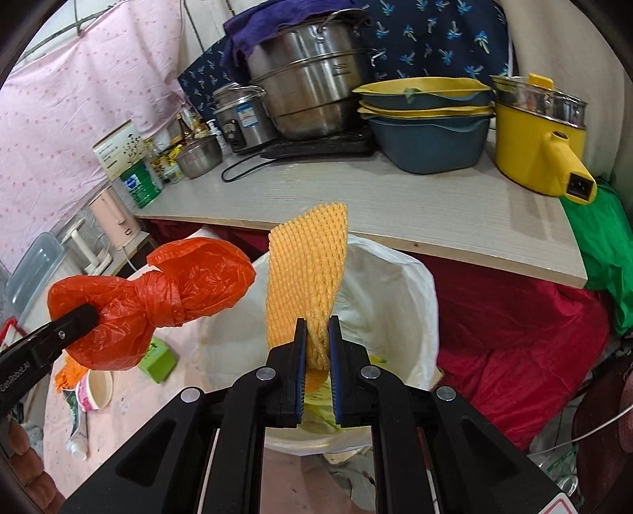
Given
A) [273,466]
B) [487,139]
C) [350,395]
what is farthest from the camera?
[487,139]

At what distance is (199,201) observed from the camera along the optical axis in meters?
0.563

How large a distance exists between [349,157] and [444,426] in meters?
0.490

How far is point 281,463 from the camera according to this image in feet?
0.695

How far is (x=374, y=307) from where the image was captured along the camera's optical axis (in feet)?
1.110

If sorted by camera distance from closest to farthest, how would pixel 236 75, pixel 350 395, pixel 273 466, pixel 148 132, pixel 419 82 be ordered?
pixel 350 395
pixel 273 466
pixel 419 82
pixel 236 75
pixel 148 132

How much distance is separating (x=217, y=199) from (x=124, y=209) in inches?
21.98

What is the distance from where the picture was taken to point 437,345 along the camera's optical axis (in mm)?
170

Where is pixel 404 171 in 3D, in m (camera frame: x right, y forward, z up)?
(0.143, 0.371, 0.159)

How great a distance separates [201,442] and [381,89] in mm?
531

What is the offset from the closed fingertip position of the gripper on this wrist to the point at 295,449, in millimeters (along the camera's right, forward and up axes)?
(-18, 19, -103)

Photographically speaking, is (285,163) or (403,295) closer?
(403,295)

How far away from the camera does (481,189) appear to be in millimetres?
285

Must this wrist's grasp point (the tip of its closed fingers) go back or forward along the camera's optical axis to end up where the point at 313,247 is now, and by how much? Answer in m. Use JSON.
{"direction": "forward", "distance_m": 0.029}

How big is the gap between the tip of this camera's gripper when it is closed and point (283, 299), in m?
0.036

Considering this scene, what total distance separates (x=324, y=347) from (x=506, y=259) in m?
0.210

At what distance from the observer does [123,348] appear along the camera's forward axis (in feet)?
0.394

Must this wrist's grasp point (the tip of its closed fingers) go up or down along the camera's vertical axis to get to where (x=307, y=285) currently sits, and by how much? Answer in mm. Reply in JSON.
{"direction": "up", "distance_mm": 25}

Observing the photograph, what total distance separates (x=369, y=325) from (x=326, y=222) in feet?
0.798

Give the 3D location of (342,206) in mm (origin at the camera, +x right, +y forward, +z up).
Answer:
(19, 181, 44)

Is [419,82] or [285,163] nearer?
[419,82]

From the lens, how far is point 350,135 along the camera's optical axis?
17.34 inches

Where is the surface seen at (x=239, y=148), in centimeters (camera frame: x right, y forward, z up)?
(-25.9, 71.1, 38.4)

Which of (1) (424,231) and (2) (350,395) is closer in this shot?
(2) (350,395)

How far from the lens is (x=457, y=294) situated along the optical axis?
0.402m

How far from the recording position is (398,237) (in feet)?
0.856

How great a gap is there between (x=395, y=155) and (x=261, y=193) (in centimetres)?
25.8
